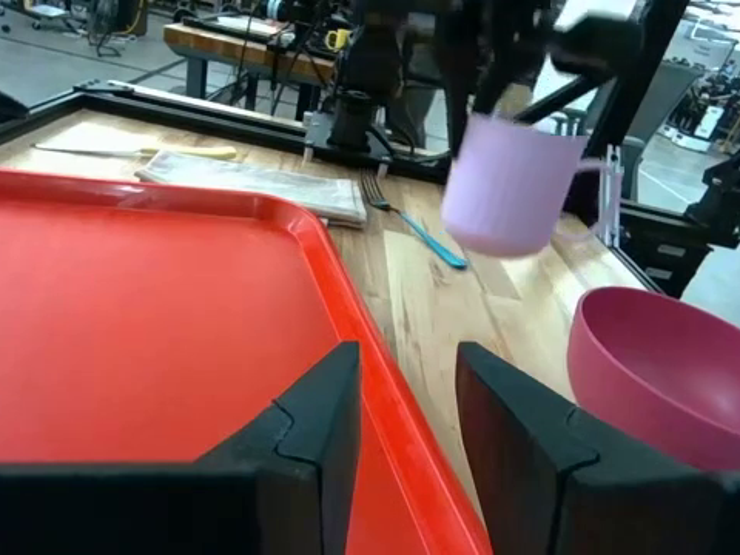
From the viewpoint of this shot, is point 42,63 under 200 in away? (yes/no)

Yes.

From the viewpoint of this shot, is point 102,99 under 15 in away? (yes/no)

No.

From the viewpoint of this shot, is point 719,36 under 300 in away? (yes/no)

Yes.

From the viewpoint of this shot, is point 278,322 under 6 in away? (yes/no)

No.

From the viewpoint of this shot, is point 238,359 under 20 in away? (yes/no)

Yes.

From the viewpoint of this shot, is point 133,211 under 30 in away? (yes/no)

Yes.

